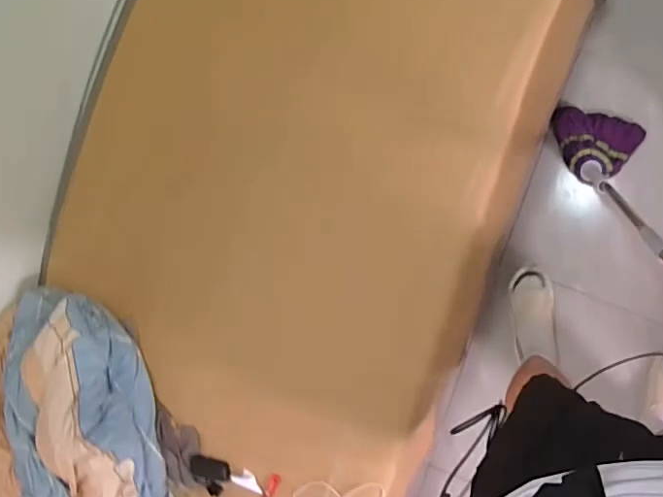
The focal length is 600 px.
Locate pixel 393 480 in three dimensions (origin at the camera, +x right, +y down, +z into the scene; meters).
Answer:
(0.105, 0.454, 1.116)

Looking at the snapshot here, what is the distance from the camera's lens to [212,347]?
1274 millimetres

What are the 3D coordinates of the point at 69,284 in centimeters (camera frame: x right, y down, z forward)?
(-72.4, 7.6, 150.3)

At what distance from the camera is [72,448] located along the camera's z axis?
1.226 m

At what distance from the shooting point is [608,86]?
1.266m

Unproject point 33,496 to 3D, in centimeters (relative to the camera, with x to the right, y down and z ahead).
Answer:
(-80.1, 55.8, 127.1)

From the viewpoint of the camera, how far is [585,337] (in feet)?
4.313

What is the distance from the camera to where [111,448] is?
4.136ft

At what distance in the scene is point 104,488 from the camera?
124.7 cm

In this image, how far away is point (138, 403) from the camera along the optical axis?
1327 millimetres

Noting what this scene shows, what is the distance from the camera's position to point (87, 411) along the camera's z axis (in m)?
1.258

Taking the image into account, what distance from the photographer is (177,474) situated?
1.308 m
